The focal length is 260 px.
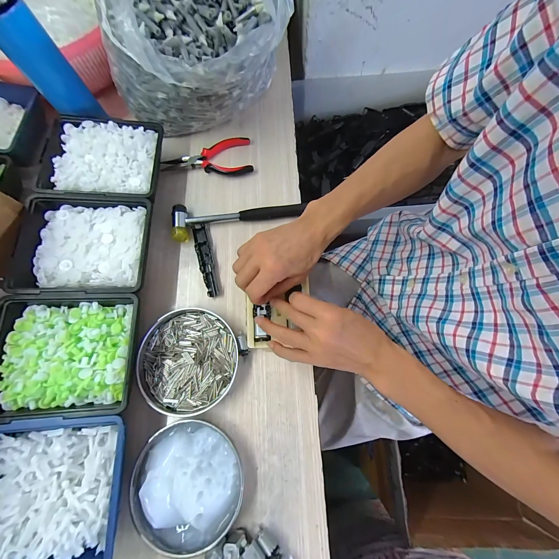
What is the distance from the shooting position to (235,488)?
307 millimetres

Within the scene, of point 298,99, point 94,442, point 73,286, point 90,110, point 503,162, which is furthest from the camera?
point 298,99

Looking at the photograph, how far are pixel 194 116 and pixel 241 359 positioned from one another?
400 millimetres

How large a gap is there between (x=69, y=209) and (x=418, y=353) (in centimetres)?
55.7

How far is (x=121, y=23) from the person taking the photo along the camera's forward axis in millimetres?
298

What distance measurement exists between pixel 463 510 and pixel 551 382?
0.666 metres

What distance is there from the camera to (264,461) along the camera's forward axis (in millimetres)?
327

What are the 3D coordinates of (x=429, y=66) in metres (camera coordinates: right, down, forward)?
(0.343, -0.486, 0.589)

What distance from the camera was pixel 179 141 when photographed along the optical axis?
490mm

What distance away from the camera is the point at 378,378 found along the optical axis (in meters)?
0.288

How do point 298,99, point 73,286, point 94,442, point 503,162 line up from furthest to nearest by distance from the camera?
point 298,99, point 73,286, point 94,442, point 503,162

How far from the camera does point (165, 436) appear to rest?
33.3 cm

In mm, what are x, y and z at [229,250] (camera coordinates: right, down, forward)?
(-82, -48, 427)

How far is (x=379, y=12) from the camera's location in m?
0.504

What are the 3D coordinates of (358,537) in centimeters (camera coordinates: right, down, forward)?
(17.2, 56.4, 56.7)

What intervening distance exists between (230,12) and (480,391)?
2.061ft

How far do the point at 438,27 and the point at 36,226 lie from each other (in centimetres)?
81.3

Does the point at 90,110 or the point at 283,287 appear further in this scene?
the point at 90,110

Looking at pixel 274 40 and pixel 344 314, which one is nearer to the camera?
pixel 344 314

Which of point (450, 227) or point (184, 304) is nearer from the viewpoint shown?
point (450, 227)

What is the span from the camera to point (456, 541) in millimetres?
514

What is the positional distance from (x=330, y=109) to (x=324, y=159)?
0.422 ft

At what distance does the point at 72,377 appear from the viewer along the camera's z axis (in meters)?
0.305
